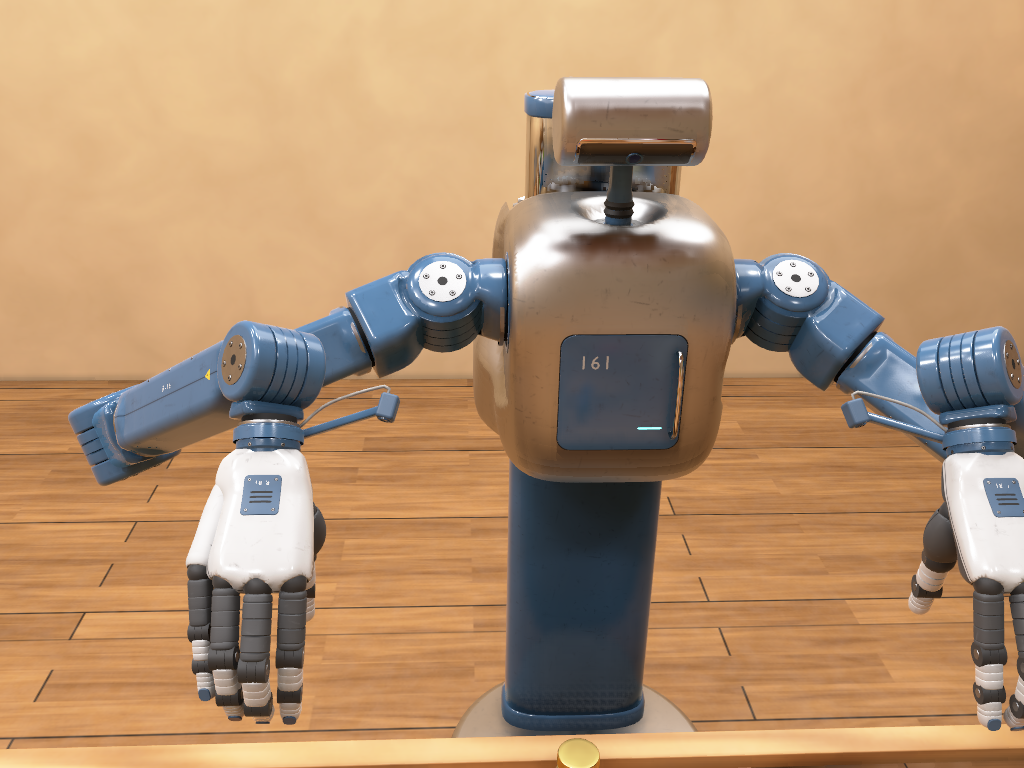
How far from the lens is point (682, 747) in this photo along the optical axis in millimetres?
1139

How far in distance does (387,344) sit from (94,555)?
6.835 feet

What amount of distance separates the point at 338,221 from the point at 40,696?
2177mm

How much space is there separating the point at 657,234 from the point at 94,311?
3.37 m

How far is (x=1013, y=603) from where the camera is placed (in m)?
0.85

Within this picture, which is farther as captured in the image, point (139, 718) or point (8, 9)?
point (8, 9)

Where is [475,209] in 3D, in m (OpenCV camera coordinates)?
(-0.151, -0.723, 3.965)

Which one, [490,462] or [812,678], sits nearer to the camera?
[812,678]

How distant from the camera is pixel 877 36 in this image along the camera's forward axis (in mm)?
3771

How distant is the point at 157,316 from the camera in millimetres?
4079

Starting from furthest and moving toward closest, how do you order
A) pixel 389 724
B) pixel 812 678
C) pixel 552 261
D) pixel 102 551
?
pixel 102 551, pixel 812 678, pixel 389 724, pixel 552 261

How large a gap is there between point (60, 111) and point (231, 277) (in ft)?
2.93

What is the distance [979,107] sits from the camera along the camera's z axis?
3905 millimetres

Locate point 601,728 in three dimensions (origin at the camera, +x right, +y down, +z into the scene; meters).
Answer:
(0.180, 0.693, 1.925)

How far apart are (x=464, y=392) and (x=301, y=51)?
151.8cm

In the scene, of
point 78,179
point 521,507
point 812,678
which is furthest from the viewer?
point 78,179

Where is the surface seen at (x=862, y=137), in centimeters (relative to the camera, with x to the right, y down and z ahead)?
(143.8, -101.1, 392.9)

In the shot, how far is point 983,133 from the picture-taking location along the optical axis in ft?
12.96

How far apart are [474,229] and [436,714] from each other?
218.8 cm

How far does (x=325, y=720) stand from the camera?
2.35 meters

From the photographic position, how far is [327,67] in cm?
370.9

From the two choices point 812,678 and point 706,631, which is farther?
point 706,631

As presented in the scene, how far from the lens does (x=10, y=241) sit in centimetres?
391.7
